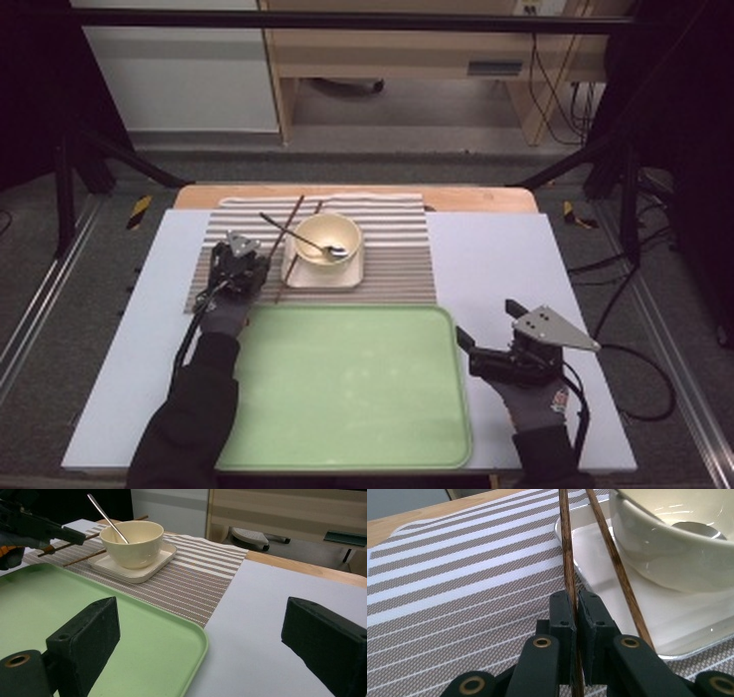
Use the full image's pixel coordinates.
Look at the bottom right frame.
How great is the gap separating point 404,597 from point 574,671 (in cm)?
16.2

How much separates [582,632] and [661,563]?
69 mm

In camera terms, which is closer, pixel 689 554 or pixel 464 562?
pixel 689 554

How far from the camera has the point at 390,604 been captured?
17.3 cm

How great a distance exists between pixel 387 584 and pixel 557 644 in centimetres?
18.7

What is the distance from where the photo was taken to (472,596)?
171 mm

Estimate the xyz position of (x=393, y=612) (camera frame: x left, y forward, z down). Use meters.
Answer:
(0.123, 0.167, 0.016)

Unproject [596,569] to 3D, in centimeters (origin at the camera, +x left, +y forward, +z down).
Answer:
(-3.7, 17.6, -1.9)

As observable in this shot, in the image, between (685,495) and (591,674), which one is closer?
(591,674)

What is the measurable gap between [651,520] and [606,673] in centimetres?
7.6

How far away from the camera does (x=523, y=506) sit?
0.797 ft

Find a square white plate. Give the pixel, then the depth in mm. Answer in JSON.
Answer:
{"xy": [687, 621], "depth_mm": 142}

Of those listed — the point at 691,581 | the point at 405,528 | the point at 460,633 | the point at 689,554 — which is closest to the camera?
the point at 689,554

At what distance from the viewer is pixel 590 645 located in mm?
77

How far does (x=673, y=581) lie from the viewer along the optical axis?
132mm

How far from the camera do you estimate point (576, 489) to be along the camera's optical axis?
25.6cm

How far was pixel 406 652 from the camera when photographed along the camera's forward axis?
14.6cm

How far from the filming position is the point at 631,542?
0.13m

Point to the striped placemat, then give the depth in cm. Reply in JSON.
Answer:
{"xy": [454, 586], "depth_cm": 17.8}
